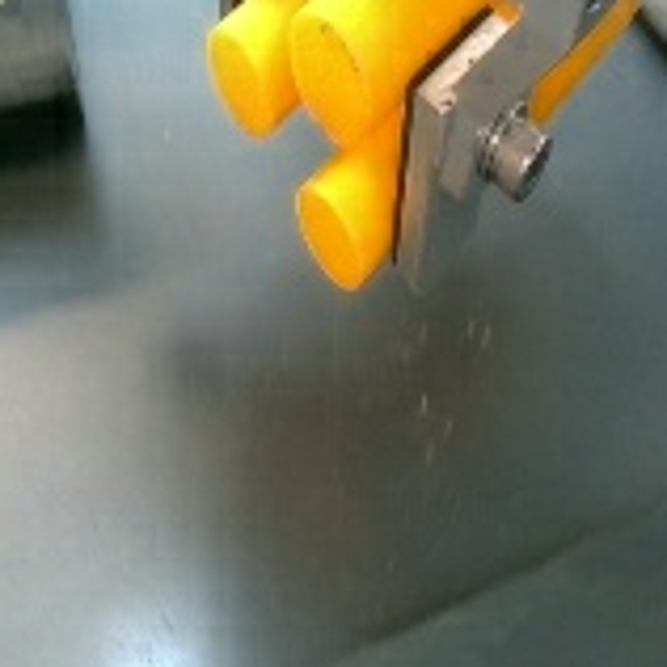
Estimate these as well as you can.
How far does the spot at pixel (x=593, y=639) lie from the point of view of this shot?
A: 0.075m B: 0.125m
B: 0.125m
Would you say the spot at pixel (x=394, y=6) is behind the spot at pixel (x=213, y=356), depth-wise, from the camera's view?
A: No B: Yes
A: No
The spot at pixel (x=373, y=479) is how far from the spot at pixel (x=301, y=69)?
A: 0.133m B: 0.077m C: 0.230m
B: 0.077m
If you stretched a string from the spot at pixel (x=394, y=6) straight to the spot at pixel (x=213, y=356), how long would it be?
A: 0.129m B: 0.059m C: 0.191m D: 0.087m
D: 0.087m
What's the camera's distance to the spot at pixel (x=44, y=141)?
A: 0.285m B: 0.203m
B: 0.203m
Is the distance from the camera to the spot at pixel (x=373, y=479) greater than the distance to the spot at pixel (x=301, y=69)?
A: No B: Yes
B: Yes
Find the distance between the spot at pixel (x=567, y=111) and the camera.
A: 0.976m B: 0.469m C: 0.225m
C: 0.225m
